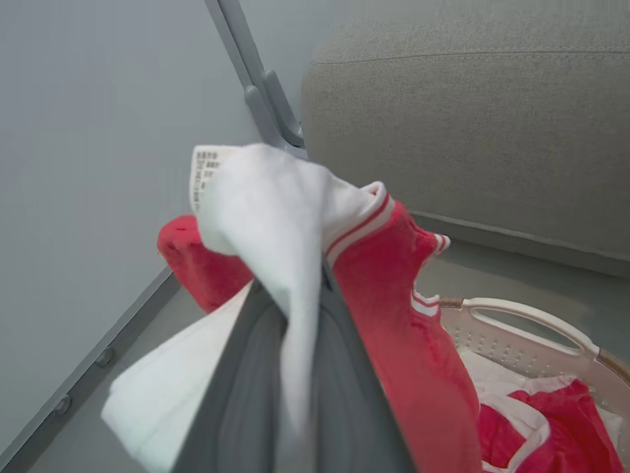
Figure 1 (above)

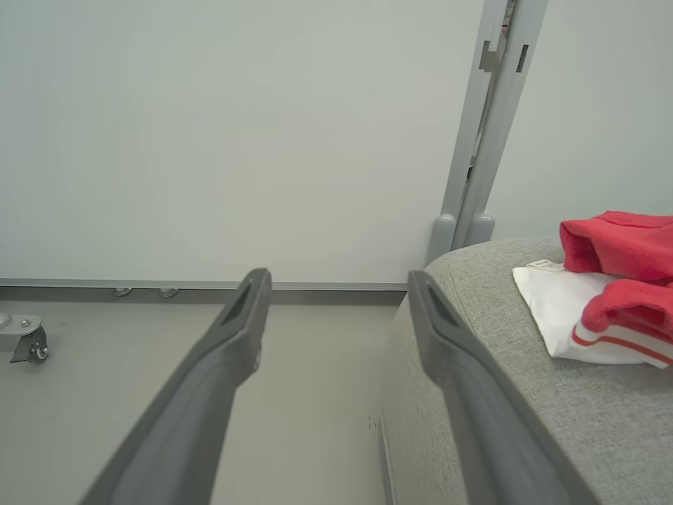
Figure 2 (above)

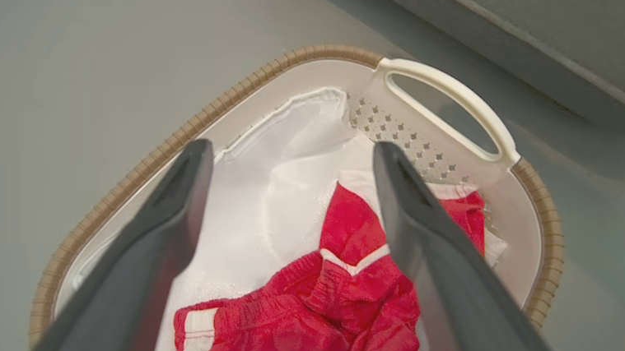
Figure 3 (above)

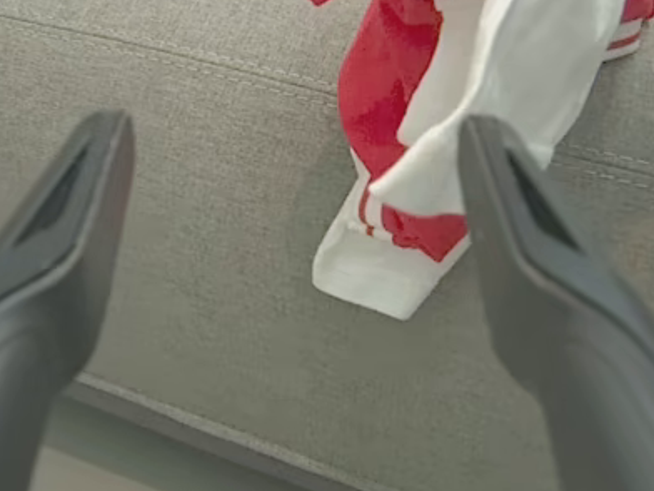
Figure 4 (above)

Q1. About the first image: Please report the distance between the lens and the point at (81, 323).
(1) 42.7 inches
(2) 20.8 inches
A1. 2

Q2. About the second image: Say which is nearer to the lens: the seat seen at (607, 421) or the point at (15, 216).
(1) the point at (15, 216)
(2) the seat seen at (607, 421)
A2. 2

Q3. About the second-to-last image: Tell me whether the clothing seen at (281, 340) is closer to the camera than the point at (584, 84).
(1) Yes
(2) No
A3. 1

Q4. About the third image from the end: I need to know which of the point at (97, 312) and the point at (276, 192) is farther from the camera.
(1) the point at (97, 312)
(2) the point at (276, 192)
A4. 1

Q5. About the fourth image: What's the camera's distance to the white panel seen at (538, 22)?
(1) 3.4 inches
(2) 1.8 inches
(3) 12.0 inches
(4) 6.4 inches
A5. 4

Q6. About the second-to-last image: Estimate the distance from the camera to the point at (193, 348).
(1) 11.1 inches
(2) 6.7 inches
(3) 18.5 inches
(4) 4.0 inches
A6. 1

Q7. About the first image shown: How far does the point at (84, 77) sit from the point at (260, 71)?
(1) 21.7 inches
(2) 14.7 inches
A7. 2

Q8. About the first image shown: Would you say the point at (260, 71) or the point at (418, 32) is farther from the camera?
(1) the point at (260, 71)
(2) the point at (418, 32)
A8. 1

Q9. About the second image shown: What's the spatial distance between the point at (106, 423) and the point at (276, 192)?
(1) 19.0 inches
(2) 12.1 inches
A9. 1

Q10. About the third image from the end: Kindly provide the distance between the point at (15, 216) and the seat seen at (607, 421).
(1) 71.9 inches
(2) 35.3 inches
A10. 2

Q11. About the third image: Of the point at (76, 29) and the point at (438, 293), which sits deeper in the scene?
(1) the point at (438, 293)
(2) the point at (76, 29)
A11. 2

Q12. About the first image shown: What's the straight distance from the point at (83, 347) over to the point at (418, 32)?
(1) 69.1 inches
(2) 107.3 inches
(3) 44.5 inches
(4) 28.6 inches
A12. 4

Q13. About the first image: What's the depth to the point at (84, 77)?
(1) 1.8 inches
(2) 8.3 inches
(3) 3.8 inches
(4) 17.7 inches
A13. 4

